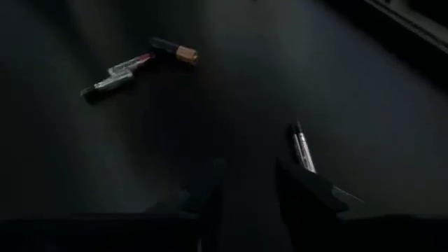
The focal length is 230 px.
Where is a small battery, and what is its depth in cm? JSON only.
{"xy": [134, 63], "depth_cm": 20.9}
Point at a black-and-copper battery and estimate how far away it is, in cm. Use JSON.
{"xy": [164, 47], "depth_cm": 21.6}
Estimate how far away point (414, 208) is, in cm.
15.3
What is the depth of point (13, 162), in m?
0.160
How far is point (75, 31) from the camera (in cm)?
24.0
